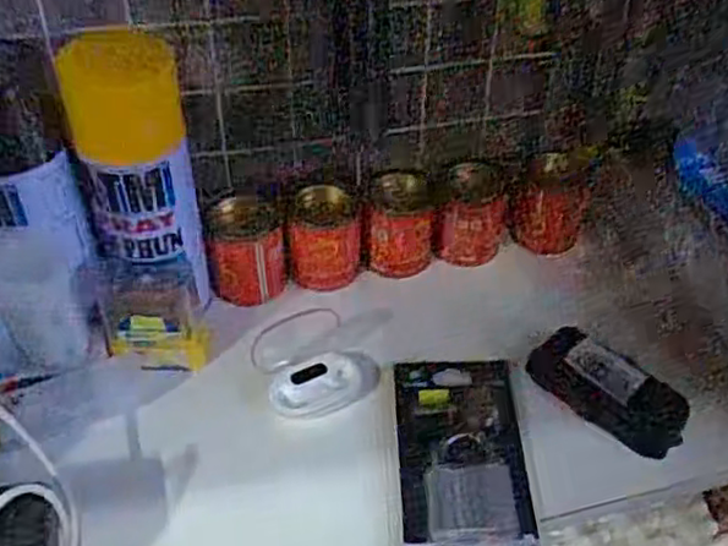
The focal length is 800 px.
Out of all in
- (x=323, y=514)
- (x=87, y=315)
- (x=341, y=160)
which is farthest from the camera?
(x=341, y=160)

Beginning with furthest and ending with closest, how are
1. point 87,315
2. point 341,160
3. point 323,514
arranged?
point 341,160 > point 87,315 > point 323,514

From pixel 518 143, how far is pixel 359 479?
29.4 centimetres

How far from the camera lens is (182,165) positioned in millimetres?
520

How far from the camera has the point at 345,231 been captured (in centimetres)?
60.0

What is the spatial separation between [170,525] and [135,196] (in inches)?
7.89

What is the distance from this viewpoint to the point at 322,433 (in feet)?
1.713

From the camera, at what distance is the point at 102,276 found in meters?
0.526

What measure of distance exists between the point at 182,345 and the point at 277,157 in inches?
6.00

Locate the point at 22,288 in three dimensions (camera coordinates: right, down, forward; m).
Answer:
(-0.210, 0.009, 0.507)

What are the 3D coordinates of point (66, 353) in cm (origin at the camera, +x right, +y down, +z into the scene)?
(-19.4, 5.2, 53.7)

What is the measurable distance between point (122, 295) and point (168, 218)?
0.059 metres

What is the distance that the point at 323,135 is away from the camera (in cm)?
59.8

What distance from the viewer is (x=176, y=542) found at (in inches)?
18.86

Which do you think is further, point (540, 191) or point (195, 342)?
point (540, 191)

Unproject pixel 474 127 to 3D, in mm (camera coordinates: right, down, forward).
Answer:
(88, -116, 637)

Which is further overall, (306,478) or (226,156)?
(226,156)

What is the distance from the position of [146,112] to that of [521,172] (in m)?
0.295

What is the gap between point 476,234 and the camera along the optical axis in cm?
64.6

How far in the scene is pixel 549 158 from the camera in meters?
0.628

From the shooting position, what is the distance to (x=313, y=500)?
1.627 ft

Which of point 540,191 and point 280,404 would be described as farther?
point 540,191

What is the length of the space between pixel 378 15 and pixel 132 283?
0.266m
